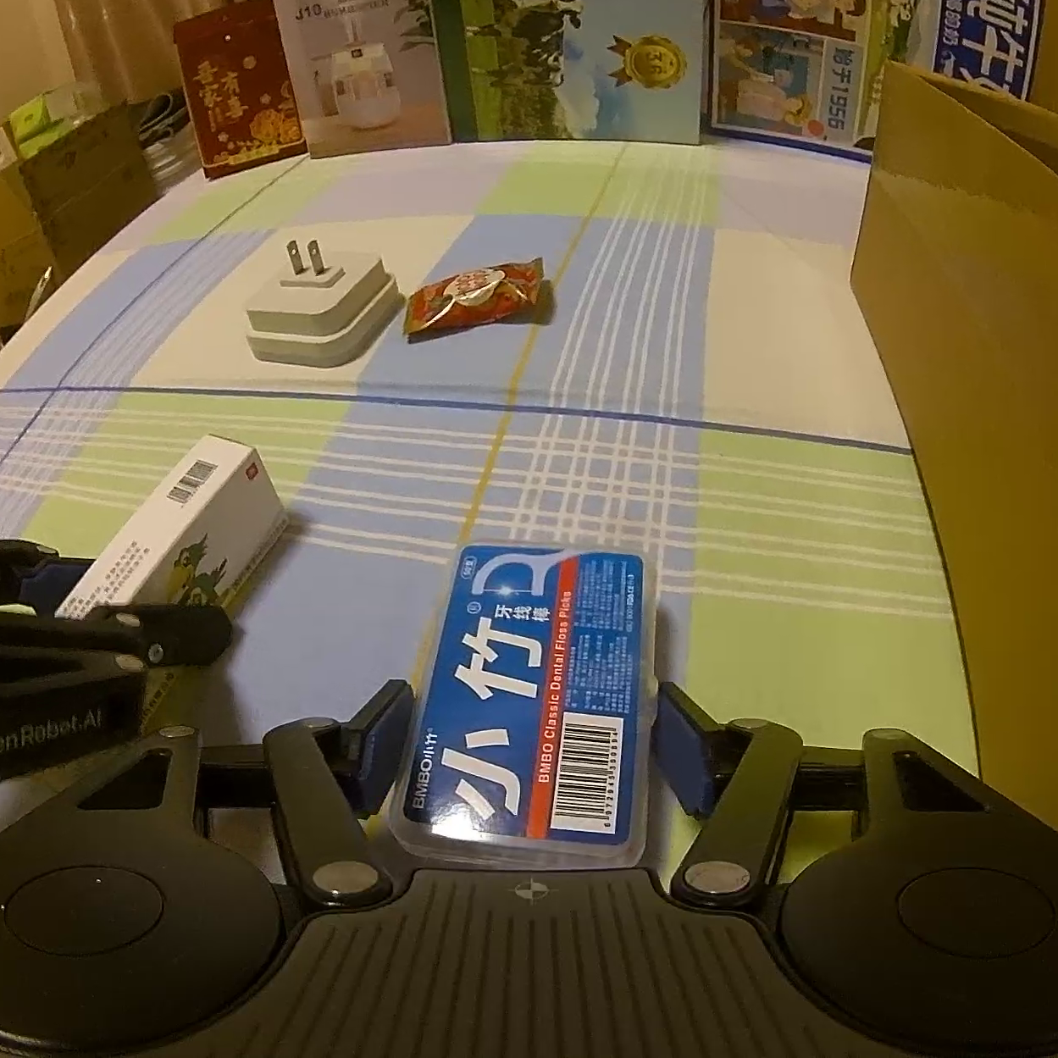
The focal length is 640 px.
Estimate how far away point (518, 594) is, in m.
0.14
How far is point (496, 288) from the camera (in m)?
0.27
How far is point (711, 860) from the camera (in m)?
0.06
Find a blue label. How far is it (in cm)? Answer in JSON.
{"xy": [524, 742], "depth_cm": 11.7}
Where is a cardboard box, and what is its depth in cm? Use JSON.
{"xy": [1033, 283], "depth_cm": 11.5}
